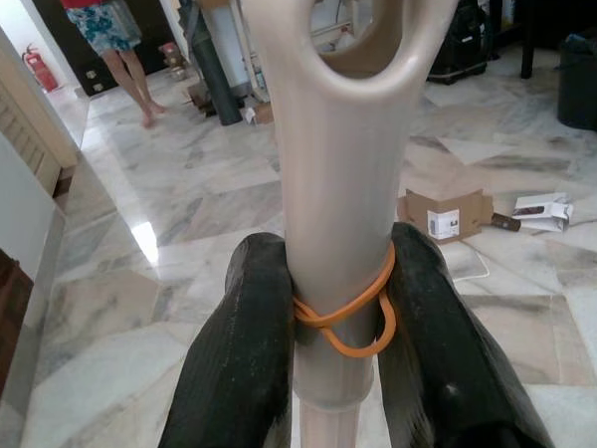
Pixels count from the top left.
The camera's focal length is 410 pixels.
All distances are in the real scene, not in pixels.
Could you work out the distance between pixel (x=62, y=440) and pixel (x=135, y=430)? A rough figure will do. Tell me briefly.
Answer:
About 8 inches apart.
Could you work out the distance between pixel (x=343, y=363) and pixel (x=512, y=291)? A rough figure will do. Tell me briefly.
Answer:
About 42 inches apart.
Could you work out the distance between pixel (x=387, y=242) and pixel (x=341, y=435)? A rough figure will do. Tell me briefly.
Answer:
About 3 inches apart.
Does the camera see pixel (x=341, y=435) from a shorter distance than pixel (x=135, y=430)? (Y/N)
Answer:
Y
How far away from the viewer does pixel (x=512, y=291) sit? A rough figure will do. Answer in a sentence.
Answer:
Pixel (x=512, y=291) sits about 39 inches away.
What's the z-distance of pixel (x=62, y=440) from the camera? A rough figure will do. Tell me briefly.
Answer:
Roughly 38 inches.
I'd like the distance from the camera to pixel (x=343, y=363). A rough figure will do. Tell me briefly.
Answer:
Approximately 3 inches.
